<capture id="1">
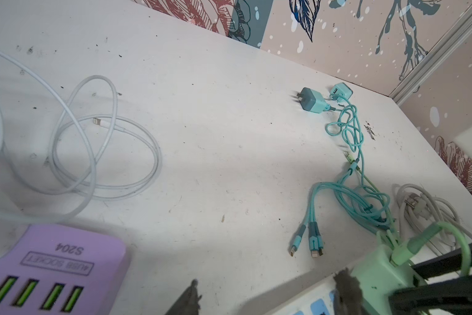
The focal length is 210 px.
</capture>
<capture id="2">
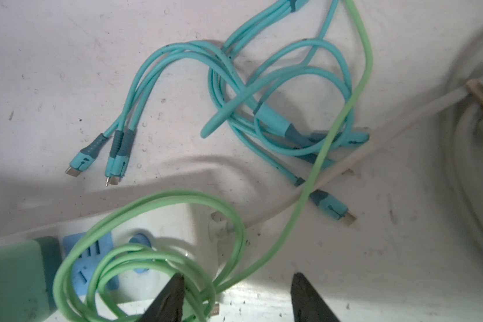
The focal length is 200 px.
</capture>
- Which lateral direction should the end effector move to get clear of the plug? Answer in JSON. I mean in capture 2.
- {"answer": "right"}
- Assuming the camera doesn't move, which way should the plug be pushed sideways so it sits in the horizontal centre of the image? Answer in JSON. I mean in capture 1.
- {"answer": "left"}
